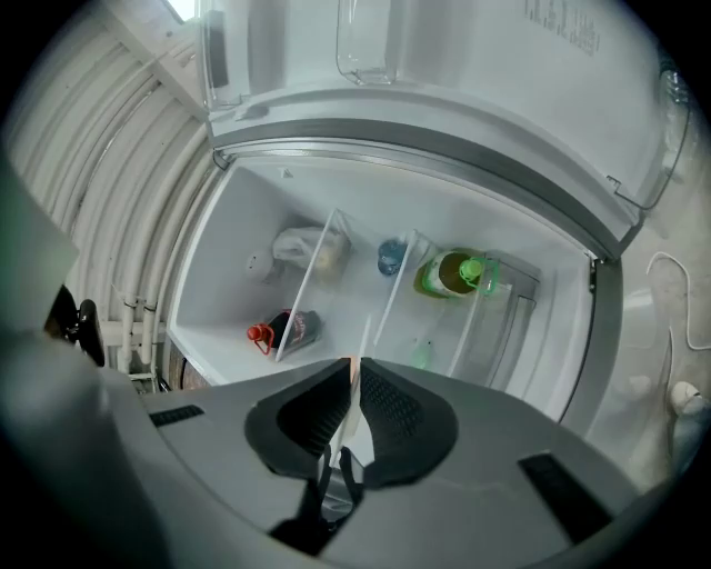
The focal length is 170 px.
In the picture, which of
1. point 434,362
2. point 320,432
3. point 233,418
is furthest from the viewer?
point 434,362

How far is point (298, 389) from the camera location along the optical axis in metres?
0.06

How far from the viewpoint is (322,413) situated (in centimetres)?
7.6

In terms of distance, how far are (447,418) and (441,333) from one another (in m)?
0.37

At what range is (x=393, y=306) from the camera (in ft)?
1.33

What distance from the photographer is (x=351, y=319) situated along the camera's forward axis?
17.00 inches

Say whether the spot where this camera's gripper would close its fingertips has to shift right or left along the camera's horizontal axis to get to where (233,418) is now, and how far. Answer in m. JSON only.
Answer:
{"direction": "left", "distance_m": 0.032}

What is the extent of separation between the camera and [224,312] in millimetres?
369

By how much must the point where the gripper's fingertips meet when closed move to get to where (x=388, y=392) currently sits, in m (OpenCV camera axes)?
(0.023, 0.004, -0.030)

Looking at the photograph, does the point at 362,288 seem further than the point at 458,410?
Yes

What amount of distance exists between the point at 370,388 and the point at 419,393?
4.0 centimetres

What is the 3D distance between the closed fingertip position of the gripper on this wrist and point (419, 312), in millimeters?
326

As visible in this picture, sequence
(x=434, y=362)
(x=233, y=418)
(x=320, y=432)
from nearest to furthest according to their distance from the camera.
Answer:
(x=233, y=418), (x=320, y=432), (x=434, y=362)

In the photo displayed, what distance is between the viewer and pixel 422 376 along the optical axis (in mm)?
78

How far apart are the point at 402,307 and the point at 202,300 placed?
477 millimetres

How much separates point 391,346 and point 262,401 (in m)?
0.39

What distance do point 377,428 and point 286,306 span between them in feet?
1.48

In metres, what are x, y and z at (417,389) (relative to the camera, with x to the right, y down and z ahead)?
(0.027, 0.049, 0.066)

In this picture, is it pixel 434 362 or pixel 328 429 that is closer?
pixel 328 429

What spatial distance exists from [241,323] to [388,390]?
0.49m

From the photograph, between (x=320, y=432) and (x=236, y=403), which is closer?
(x=236, y=403)

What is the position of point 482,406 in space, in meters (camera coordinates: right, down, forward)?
(0.048, 0.048, 0.046)

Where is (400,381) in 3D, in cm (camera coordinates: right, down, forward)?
(2.2, 4.9, 7.4)

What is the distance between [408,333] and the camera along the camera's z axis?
1.300 feet

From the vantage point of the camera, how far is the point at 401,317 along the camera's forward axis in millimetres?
401

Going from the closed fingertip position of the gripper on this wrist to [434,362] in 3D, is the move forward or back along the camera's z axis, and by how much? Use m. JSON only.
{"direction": "forward", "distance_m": 0.252}

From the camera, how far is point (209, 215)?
0.876ft
